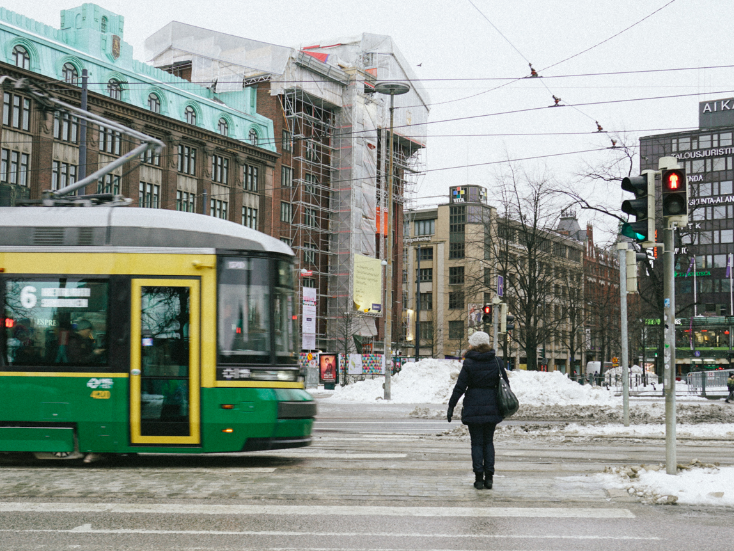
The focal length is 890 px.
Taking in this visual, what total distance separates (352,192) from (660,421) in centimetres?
5655

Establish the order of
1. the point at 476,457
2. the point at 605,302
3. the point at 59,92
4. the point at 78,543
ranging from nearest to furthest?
the point at 78,543, the point at 476,457, the point at 59,92, the point at 605,302

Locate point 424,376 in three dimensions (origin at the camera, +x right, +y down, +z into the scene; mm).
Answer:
(2275, 3964, 34850)

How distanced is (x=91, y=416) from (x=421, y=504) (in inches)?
189

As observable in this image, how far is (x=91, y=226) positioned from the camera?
1155cm

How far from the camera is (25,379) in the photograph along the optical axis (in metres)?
11.2

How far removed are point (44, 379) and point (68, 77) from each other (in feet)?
146

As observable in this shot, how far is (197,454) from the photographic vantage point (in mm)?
12933

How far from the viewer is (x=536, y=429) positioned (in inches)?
729

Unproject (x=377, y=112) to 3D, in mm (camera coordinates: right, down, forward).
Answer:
(948, -14219, 78744)

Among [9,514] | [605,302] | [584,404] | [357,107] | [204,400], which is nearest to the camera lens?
[9,514]

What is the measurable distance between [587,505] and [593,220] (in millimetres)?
35802

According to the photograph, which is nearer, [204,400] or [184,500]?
[184,500]

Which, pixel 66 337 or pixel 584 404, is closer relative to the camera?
pixel 66 337

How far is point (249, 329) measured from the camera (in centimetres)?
1137

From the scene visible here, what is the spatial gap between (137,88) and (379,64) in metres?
26.9

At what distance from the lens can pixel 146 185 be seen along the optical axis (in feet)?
188

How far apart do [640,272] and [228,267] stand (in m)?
48.9

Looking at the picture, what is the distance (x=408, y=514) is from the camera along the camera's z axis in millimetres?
7914

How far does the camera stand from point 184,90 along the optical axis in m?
61.8

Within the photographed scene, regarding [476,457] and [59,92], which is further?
[59,92]

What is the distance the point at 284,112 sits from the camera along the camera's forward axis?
7306 cm

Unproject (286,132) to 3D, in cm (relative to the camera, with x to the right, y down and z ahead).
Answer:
(-656, -1164, 7326)
